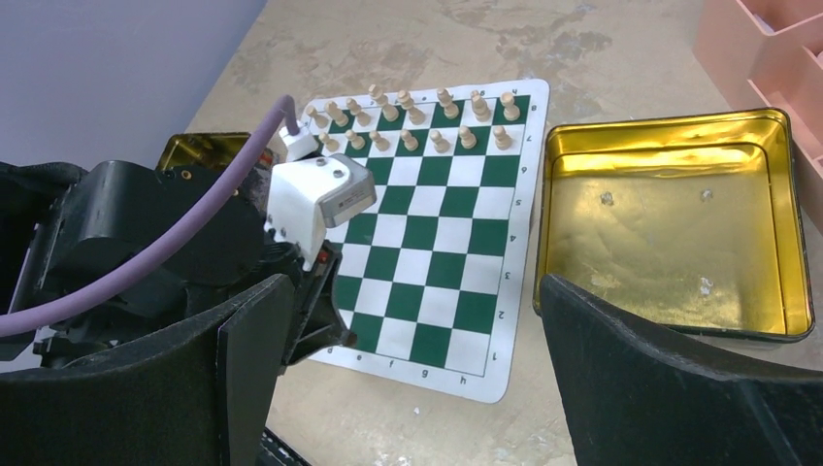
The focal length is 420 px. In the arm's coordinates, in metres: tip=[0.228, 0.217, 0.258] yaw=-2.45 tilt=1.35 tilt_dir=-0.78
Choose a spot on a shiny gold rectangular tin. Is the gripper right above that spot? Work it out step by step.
Shiny gold rectangular tin: pixel (673, 228)
Where the gripper would land: (536, 370)
Offset right in the image ≈ 0.126 m
Offset up in the image ≈ 0.106 m
Image right, in the arm's axes = (cos(yaw), sin(yaw)) = (cos(-2.45), sin(-2.45)) = (-0.770, -0.638)
Image up, in the arm's axes = (-sin(yaw), cos(yaw)) = (0.638, -0.770)
Move = offset right × image right + offset up × image up = 0.126 × (-0.770, -0.638) + 0.106 × (0.638, -0.770) = (-0.029, -0.162) m
Goal = tip + move = (0.228, 0.217) + (-0.029, -0.162) = (0.199, 0.055) m
Distance to move = √((-0.029)² + (-0.162)²) = 0.165 m
Lined up (within 0.02 m)? 0.165 ≥ 0.02, so no
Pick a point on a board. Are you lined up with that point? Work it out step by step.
Board: pixel (436, 245)
Where the gripper would land: (536, 370)
Offset right in the image ≈ -0.085 m
Offset up in the image ≈ 0.128 m
Image right, in the arm's axes = (cos(yaw), sin(yaw)) = (cos(-2.45), sin(-2.45)) = (-0.770, -0.638)
Image up, in the arm's axes = (-sin(yaw), cos(yaw)) = (0.638, -0.770)
Move = offset right × image right + offset up × image up = -0.085 × (-0.770, -0.638) + 0.128 × (0.638, -0.770) = (0.147, -0.044) m
Goal = tip + move = (0.228, 0.217) + (0.147, -0.044) = (0.375, 0.173) m
Distance to move = √(0.147² + (-0.044)²) = 0.153 m
Lined up (within 0.02 m)? 0.153 ≥ 0.02, so no
